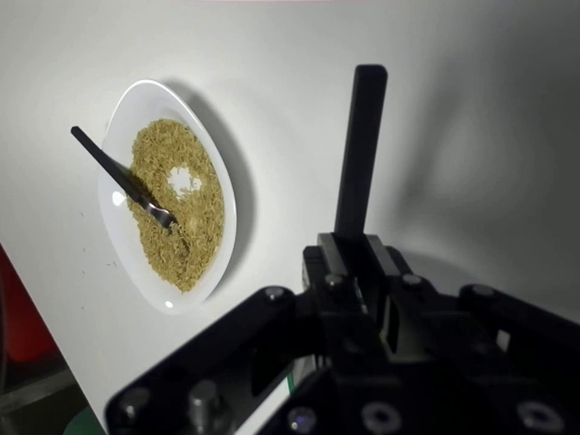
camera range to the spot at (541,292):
234 millimeters
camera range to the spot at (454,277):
263 millimeters
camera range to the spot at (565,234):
224 millimeters
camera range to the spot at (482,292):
122 millimeters
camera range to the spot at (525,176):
231 millimeters
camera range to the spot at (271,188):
348 millimeters
